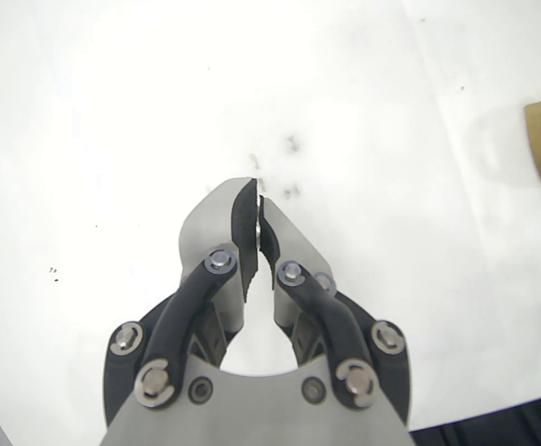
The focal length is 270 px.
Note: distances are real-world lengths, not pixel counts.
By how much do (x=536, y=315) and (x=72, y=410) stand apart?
1.166ft

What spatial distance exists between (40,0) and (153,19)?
0.286 feet

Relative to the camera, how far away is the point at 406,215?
0.500 feet

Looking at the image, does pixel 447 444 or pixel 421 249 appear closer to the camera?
pixel 421 249

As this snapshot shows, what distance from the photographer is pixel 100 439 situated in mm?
225

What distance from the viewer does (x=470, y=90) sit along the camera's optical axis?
0.439ft

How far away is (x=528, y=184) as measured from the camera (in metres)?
0.14

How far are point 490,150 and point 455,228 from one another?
0.152 ft

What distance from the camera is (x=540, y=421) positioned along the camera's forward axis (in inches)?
16.51

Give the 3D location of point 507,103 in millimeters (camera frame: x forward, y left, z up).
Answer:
(133, -128, 64)

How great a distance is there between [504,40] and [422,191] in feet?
0.29

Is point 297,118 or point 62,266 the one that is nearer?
point 297,118

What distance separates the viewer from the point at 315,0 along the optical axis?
0.13m

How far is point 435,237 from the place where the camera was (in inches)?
6.02

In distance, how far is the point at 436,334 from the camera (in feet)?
0.54

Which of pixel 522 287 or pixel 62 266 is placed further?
pixel 62 266

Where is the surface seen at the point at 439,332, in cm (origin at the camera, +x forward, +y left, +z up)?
(16.5, -10.4, -6.7)

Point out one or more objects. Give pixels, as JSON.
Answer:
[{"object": "thin silver key", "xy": [259, 230]}]
